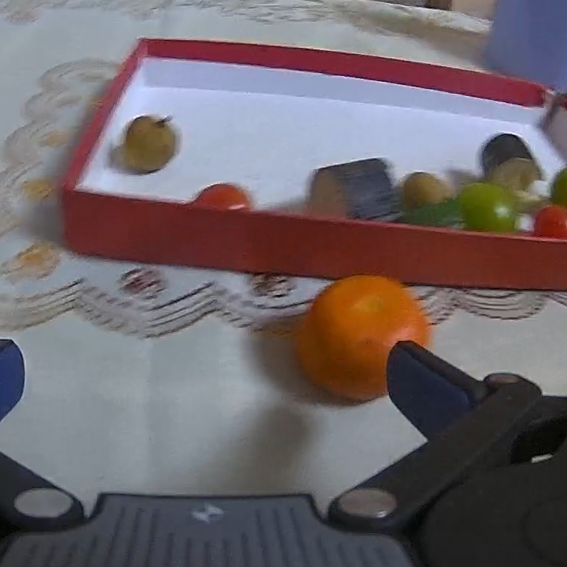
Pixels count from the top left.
If I want a cropped picture showing the orange at [347, 336] without the brown fruit at [149, 141], should I cut from the right or left side? Answer: left
Suppose a toss meant for the orange at [347, 336] hit the red tomato at [223, 199] instead. Did it go wide to the right or left of the target, as seen by the camera? Answer: left
To make 'the orange at [347, 336] is ___ the camera than the brown fruit at [149, 141]' false, which would you put in the blank, farther from or closer to? Answer: farther from
If the orange at [347, 336] and the brown fruit at [149, 141] were towed in a line straight toward the camera, would the brown fruit at [149, 141] be in front? Answer: no
